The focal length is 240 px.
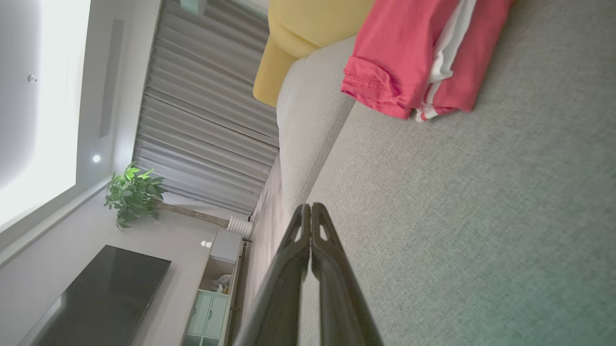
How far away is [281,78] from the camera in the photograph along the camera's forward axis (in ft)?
8.776

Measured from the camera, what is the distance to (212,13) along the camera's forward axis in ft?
9.681

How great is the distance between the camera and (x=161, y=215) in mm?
3407

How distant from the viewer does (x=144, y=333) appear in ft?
6.800

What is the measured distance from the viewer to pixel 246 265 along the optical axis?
304.0 cm

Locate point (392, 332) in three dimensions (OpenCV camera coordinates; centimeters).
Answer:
(5.7, 9.6, 15.9)

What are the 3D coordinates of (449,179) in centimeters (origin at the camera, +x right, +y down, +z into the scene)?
(9.4, -0.8, 15.6)

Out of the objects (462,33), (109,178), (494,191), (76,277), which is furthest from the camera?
(109,178)

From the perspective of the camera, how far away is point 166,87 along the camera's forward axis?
10.736 feet

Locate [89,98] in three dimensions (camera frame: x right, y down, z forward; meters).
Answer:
(-2.587, -1.106, 2.697)

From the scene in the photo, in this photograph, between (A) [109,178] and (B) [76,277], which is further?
(A) [109,178]

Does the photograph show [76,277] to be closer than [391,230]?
No

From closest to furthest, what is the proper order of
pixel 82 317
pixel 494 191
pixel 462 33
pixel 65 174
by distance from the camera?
1. pixel 494 191
2. pixel 462 33
3. pixel 82 317
4. pixel 65 174

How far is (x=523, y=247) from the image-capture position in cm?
11.0

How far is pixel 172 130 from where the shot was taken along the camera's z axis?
3.540 meters

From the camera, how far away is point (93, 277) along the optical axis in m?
2.213

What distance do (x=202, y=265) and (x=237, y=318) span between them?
2.836 feet

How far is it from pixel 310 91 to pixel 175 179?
378.1cm

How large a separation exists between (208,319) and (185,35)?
11.132 feet

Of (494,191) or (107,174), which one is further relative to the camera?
(107,174)

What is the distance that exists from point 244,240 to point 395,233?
341.9 cm

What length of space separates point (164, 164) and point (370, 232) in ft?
14.027

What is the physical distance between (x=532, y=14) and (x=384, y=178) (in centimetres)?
14.5
